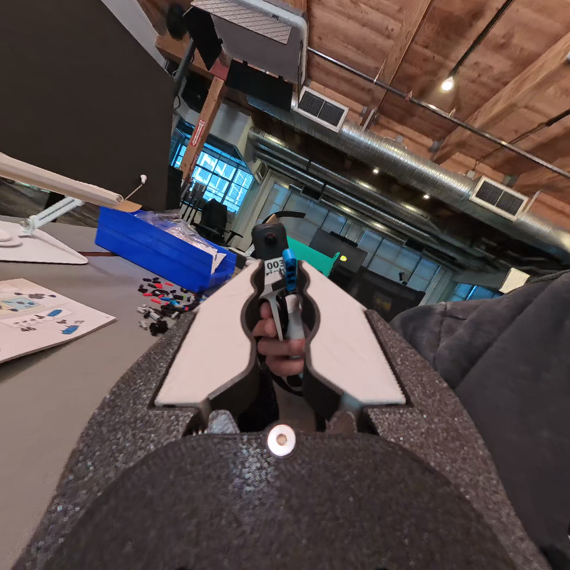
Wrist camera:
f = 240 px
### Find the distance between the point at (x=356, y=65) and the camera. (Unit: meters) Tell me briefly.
From the lens, the point at (x=356, y=65) is about 3.131 meters away.

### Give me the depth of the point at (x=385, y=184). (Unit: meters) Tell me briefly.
Along the camera's viewing axis, the point at (x=385, y=184) is 4.971 meters out.

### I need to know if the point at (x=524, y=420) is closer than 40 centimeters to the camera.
yes

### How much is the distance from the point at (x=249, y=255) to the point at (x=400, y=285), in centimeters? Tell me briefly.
distance from the point at (x=249, y=255) to the point at (x=400, y=285) is roughly 104.9 centimeters

